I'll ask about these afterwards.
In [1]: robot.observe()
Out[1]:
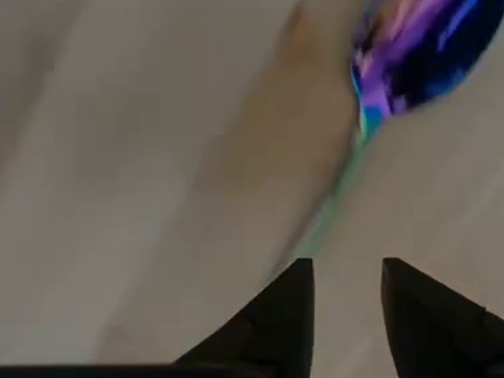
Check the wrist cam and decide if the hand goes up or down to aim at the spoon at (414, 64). Up
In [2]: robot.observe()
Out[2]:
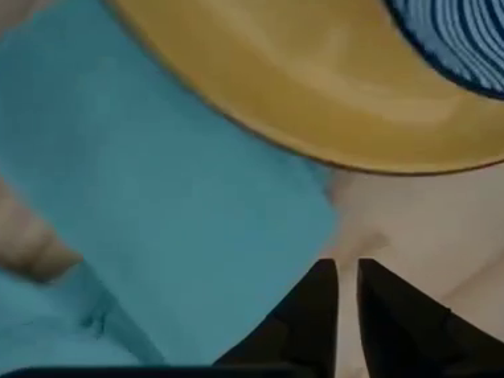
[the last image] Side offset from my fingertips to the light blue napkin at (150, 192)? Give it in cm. Left: 7 centimetres
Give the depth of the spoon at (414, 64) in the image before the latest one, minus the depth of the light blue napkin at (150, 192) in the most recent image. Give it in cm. -5 centimetres
